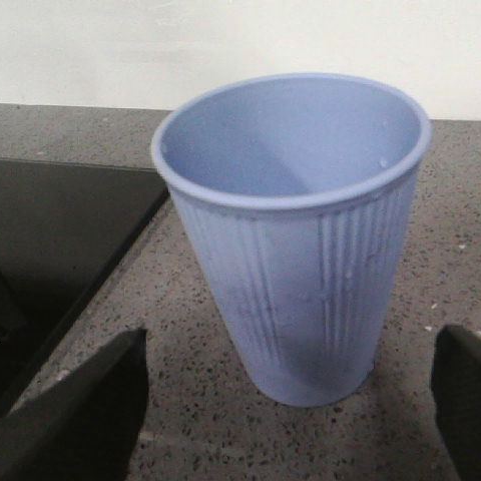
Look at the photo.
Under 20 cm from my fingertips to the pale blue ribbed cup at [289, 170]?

yes

